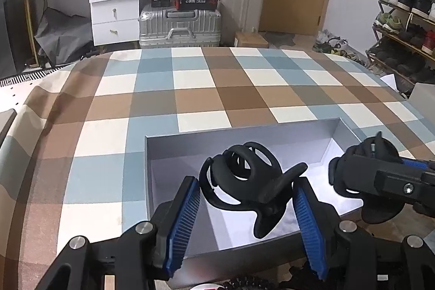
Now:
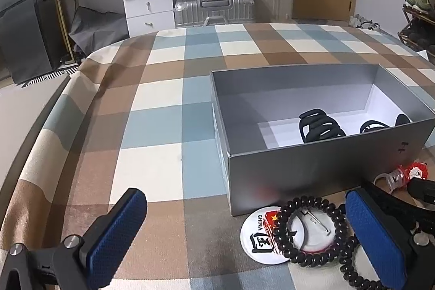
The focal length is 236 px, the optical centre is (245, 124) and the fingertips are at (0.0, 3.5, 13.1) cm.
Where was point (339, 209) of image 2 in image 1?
[279, 288]
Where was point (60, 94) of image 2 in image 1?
[6, 135]
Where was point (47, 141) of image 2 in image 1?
out of view
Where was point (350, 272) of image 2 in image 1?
out of view
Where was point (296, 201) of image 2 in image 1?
[233, 282]
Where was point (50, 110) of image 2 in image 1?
out of view
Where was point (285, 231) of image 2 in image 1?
out of view
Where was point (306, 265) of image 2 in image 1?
out of view
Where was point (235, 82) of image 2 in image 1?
[173, 144]
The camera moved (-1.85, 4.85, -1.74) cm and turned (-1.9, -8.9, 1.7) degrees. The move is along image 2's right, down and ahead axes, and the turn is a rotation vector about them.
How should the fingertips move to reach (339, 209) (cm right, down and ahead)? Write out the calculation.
In image 1: (279, 288)
Lens distortion: too large to triangulate
Estimated depth ≈ 15.0 cm
Right of the camera ≈ 6.6 cm
Down from the camera ≈ 6.0 cm
From the fingertips = (right, down, depth) - fingertips = (6.6, 6.0, 15.0) - (0.0, 3.5, 13.1) = (6.6, 2.5, 1.9) cm
Would closing now pinch that exact spot? no
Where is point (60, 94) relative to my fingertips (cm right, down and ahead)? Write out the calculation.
In image 1: (6, 135)
Lens distortion: too large to triangulate
Estimated depth ≈ 21.3 cm
Right of the camera ≈ -21.8 cm
Down from the camera ≈ -3.6 cm
From the fingertips = (right, down, depth) - fingertips = (-21.8, -3.6, 21.3) - (0.0, 3.5, 13.1) = (-21.8, -7.1, 8.2) cm
Would closing now pinch that exact spot? no
